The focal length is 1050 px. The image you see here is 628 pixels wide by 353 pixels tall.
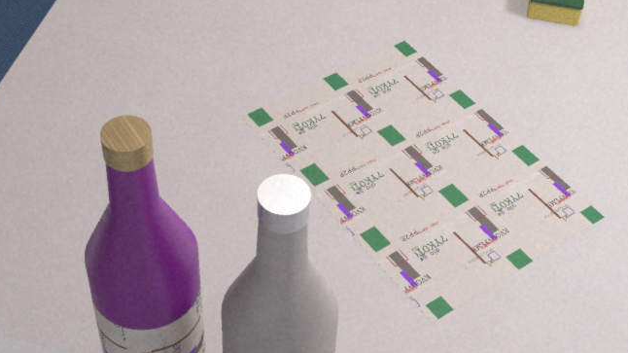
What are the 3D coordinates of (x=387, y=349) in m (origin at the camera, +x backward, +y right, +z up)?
(-0.879, 0.061, -0.145)

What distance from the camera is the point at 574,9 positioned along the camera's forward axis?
1.153 meters

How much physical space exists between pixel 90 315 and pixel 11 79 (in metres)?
0.311

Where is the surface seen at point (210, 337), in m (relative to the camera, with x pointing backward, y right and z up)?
(-0.879, -0.087, -0.135)

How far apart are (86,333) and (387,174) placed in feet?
1.056

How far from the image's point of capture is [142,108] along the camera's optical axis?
1.056m

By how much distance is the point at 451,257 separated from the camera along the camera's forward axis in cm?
94.7

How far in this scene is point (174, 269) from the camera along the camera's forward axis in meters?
0.681

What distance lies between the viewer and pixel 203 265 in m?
0.929

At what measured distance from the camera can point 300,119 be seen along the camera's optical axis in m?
1.055

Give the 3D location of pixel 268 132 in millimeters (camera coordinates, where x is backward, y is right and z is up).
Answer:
(-1040, -45, 43)

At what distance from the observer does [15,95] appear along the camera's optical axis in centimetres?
106.0

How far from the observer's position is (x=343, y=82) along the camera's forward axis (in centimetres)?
109.3

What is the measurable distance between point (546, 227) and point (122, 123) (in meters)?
0.488

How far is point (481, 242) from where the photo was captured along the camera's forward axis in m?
0.960

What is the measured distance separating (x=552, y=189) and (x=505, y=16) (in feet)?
0.836

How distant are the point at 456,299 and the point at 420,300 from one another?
0.032 meters
